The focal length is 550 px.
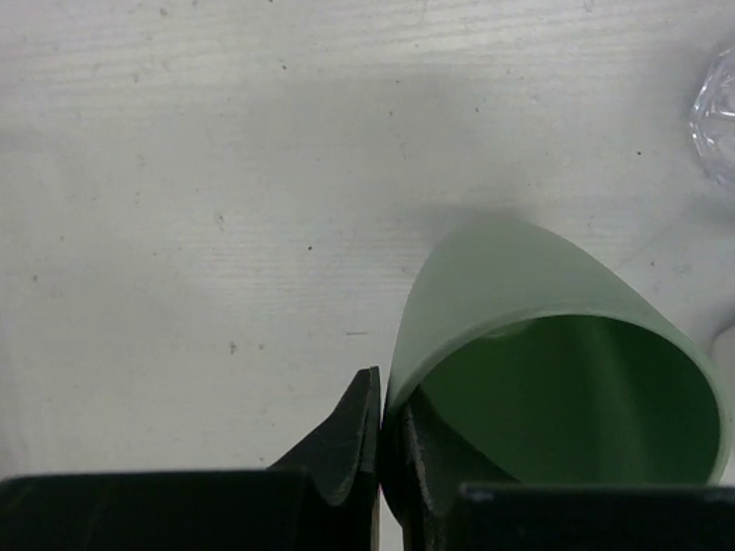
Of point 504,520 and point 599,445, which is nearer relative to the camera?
point 504,520

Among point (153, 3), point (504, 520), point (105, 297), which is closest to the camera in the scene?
point (504, 520)

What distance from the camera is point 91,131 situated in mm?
249

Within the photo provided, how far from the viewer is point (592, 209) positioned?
23.5 centimetres

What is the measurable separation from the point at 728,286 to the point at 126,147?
0.28 meters

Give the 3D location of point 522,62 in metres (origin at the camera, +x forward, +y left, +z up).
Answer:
(0.220, -0.062, 0.085)

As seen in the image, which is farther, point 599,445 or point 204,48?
point 204,48

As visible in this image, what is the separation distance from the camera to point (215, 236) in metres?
0.26

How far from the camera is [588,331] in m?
0.19

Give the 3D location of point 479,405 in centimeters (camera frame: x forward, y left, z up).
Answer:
(18.3, -3.8, -4.4)

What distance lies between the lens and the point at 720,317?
0.24 meters

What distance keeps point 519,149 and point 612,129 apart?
38 millimetres

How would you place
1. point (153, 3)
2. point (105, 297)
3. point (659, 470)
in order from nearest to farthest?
point (659, 470) < point (153, 3) < point (105, 297)

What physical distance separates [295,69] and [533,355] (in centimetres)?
14.9

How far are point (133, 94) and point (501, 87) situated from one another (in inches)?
6.07

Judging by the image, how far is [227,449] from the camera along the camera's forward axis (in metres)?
0.30

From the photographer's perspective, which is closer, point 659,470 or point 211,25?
point 659,470

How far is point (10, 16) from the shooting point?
237 mm

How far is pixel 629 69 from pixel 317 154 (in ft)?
0.43

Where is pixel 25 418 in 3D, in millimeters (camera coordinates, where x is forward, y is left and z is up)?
(305, 188, -79)

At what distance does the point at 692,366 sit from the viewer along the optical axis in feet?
0.43

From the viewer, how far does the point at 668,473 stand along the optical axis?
0.451ft

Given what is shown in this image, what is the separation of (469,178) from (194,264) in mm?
133
